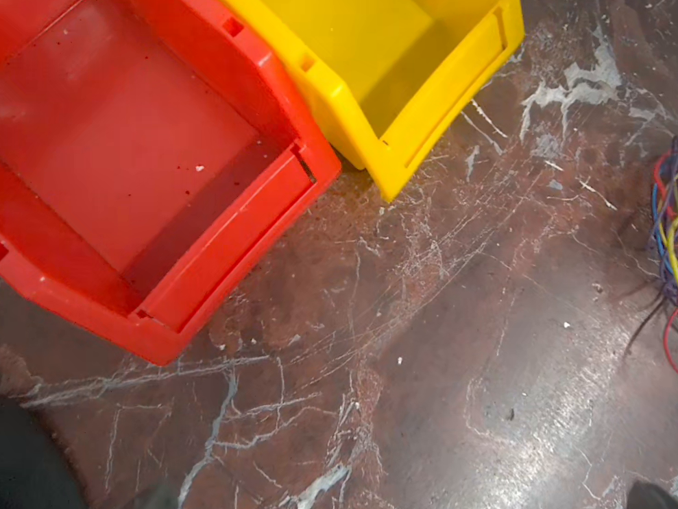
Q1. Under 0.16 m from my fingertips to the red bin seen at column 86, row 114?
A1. No.

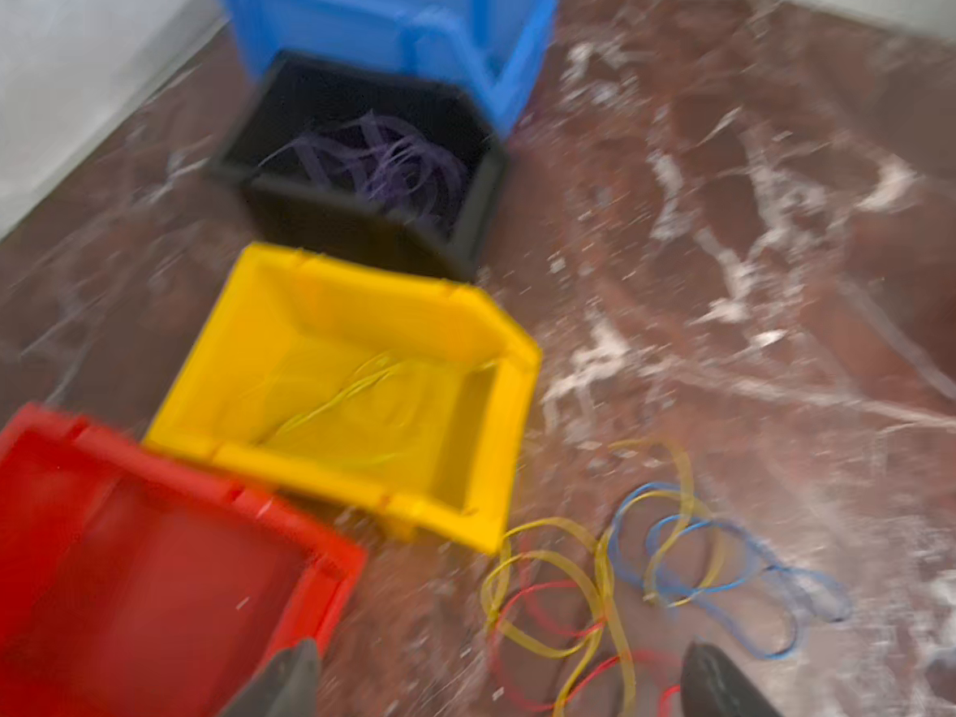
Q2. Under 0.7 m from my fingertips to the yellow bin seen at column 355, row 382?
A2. Yes.

